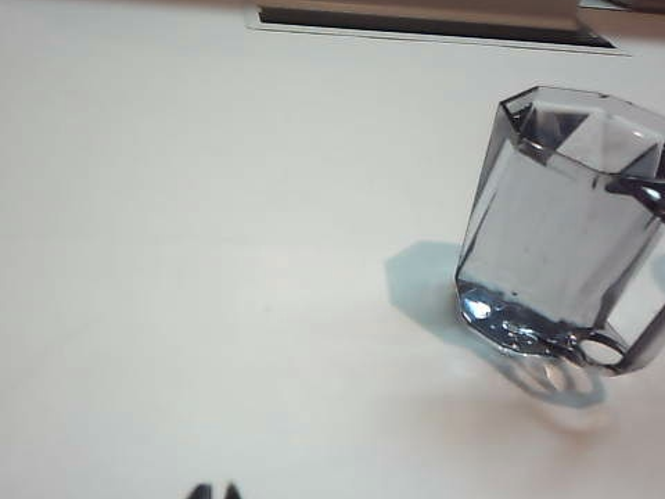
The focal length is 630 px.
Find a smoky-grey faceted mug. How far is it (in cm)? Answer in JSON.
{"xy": [590, 173], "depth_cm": 22.6}
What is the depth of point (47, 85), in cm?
46.1
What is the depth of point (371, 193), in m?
0.39
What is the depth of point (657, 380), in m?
0.29
